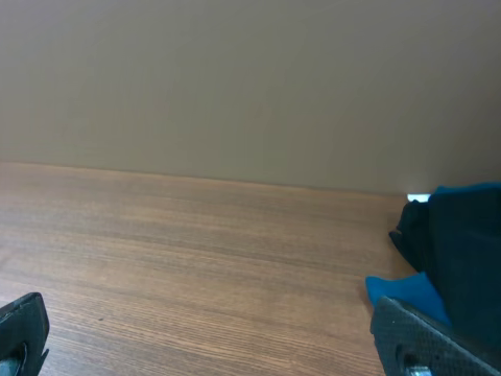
<question>I want to know the distance between the gripper fingertips and the black garment at pixel (492, 251). A rough figure will do. Spell it out.</question>
<answer>four hundred four millimetres</answer>
